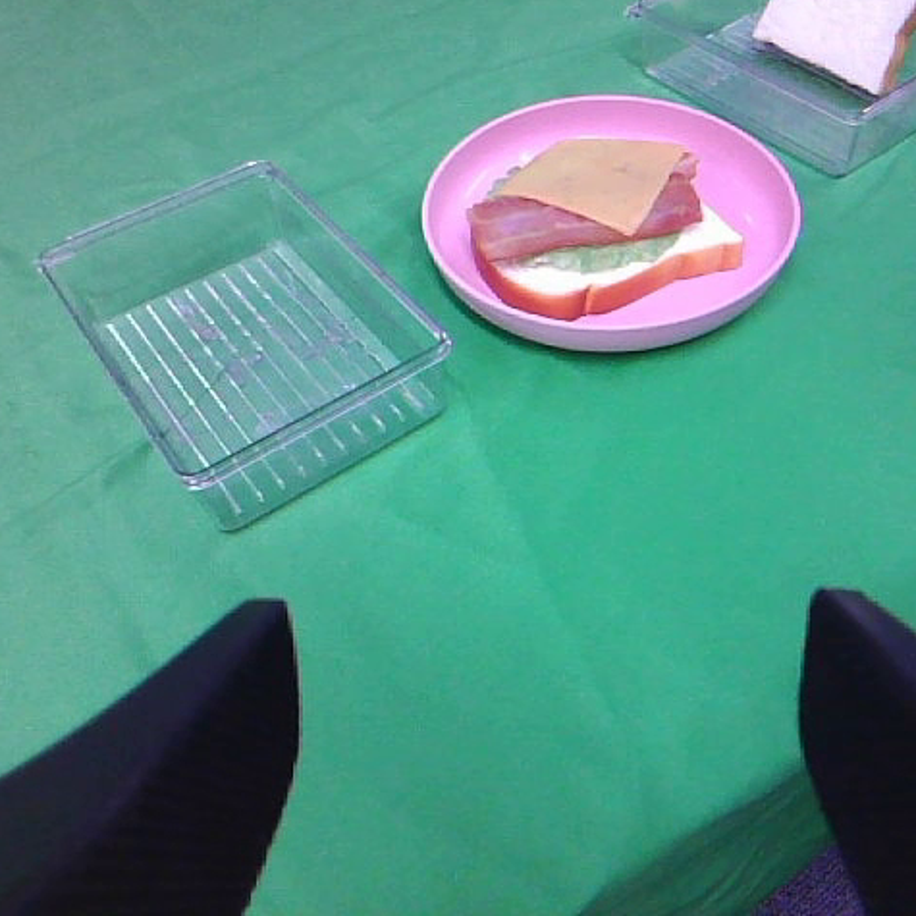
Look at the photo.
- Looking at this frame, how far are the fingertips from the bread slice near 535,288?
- 0.392 m
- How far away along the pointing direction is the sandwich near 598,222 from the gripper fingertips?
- 0.418 m
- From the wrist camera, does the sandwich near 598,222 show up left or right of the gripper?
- right
